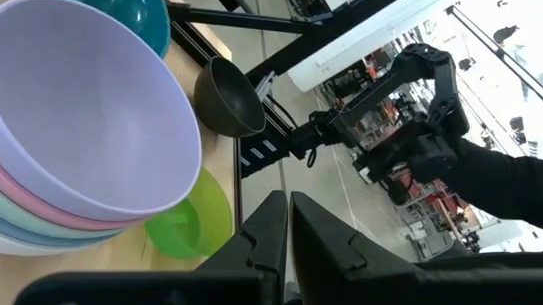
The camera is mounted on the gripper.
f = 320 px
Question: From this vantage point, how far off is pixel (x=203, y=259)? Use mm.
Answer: 383

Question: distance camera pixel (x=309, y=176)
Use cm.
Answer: 327.6

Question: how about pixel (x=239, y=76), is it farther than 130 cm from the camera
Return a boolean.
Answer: false

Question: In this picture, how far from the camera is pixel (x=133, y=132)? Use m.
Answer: 0.264

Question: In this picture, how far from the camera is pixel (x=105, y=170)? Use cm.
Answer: 25.2

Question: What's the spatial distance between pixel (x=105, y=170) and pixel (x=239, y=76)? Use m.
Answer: 0.376

